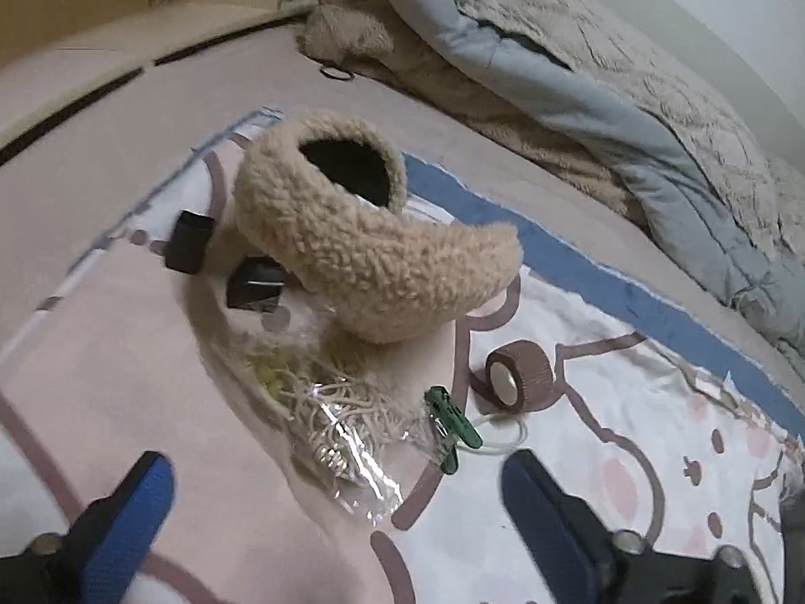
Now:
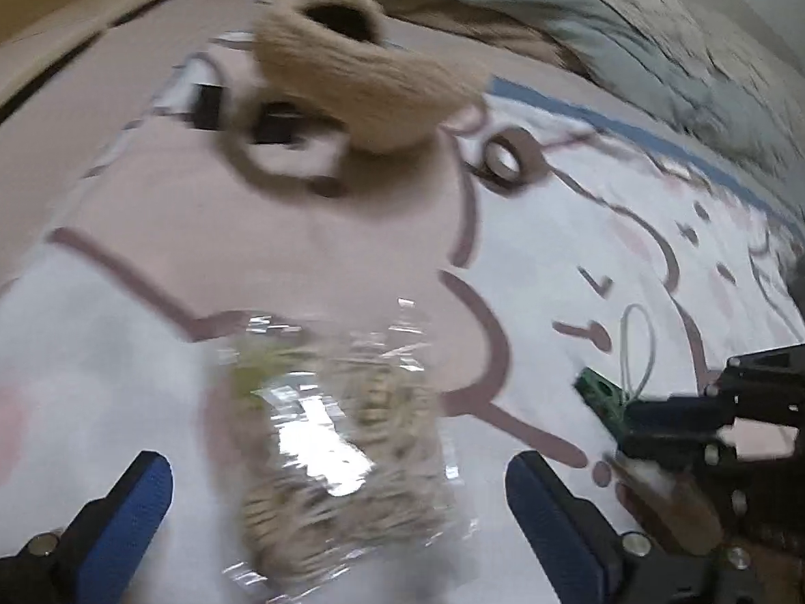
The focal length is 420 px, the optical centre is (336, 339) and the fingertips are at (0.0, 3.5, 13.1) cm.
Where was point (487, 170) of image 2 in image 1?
[489, 385]
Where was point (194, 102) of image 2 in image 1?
[172, 233]
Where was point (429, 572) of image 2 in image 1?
out of view
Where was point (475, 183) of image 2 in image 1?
[468, 402]
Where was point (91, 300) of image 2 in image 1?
[11, 488]
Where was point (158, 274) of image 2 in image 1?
[74, 477]
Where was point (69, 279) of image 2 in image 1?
out of view
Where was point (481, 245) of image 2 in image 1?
[437, 497]
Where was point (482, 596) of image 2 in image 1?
out of view
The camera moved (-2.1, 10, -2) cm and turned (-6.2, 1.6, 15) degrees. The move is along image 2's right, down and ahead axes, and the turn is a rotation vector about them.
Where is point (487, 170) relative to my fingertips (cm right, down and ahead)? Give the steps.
Match in image 1: (489, 385)
Lens distortion: too large to triangulate
Estimated depth ≈ 27.9 cm
Right of the camera ≈ 11.2 cm
Down from the camera ≈ -12.5 cm
Offset = (right, down, depth) − fingertips = (11.2, -12.5, 27.9) − (0.0, 3.5, 13.1) = (11.2, -16.0, 14.8) cm
Between the fingers? no
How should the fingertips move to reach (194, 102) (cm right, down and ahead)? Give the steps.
Match in image 1: (172, 233)
Lens distortion: too large to triangulate
Estimated depth ≈ 23.9 cm
Right of the camera ≈ -9.5 cm
Down from the camera ≈ -16.0 cm
Offset = (right, down, depth) − fingertips = (-9.5, -16.0, 23.9) − (0.0, 3.5, 13.1) = (-9.5, -19.5, 10.8) cm
Between the fingers? no
